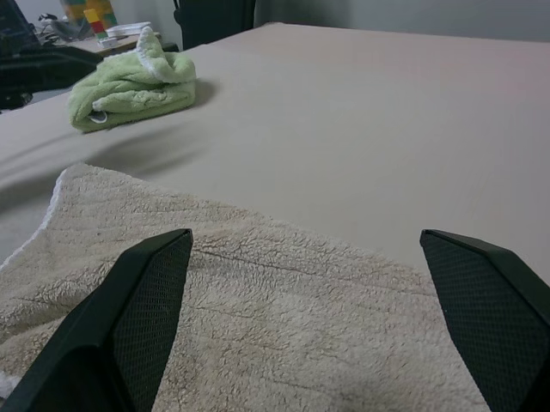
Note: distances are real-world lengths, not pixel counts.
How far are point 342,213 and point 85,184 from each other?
19.4 centimetres

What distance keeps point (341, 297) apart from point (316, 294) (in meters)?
0.012

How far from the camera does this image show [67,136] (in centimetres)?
42.4

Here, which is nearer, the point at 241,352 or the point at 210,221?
the point at 241,352

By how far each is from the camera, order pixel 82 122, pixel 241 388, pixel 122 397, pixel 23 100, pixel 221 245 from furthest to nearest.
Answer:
pixel 82 122 → pixel 23 100 → pixel 221 245 → pixel 241 388 → pixel 122 397

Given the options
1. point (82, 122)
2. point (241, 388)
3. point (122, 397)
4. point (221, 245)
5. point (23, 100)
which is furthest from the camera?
point (82, 122)

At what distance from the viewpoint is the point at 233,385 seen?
13.7 centimetres

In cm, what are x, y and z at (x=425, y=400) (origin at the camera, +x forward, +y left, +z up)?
(12.4, -5.8, -7.2)

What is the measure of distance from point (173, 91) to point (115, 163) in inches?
5.81

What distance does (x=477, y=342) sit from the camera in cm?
7.5

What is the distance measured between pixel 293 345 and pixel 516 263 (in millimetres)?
98

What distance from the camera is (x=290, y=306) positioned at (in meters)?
0.163

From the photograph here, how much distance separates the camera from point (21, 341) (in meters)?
0.158

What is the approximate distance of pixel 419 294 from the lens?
15.8 centimetres

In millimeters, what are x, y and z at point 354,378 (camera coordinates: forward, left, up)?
(133, -33, -68)

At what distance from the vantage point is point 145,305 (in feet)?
0.227

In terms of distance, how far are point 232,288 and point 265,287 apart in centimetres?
1.7

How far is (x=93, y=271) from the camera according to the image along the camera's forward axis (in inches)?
7.04

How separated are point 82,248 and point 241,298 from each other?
115mm

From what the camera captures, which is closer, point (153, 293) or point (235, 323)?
point (153, 293)

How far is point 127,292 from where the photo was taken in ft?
0.211

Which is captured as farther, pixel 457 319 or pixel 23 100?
pixel 23 100

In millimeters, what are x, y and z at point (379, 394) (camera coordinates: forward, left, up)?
(127, -41, -72)
